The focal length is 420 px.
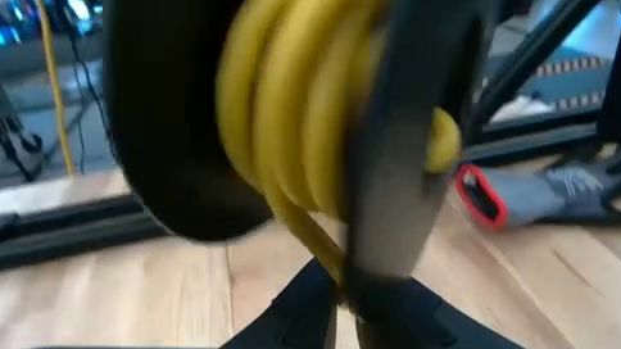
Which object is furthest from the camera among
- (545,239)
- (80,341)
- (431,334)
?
(545,239)

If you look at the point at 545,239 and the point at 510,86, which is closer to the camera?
the point at 545,239

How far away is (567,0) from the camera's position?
395 mm

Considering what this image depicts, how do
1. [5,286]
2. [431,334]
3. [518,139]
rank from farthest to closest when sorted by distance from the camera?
1. [518,139]
2. [5,286]
3. [431,334]

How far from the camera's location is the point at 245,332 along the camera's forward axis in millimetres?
62

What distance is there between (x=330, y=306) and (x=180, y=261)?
0.344 meters

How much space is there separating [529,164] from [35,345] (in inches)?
19.45

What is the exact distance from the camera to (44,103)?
2115 mm

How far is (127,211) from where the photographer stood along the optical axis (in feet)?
1.456

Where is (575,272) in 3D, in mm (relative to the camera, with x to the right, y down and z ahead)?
(208, 77, 320)

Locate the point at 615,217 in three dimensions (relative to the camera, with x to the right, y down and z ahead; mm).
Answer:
(267, 38, 359)

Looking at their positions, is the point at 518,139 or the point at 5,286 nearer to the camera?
the point at 5,286

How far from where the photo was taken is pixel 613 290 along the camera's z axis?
0.301 metres

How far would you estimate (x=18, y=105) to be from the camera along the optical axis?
85.23 inches

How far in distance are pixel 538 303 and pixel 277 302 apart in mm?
296

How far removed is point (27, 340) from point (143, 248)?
0.395ft

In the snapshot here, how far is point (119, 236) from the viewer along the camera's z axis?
413 millimetres

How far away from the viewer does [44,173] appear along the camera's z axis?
2.270 m

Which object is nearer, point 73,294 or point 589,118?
point 73,294

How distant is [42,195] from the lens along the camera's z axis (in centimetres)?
51.5

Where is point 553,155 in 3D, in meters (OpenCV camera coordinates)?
(0.269, -0.020, 0.458)

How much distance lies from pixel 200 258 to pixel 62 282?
0.129 m

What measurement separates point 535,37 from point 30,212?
0.560 m
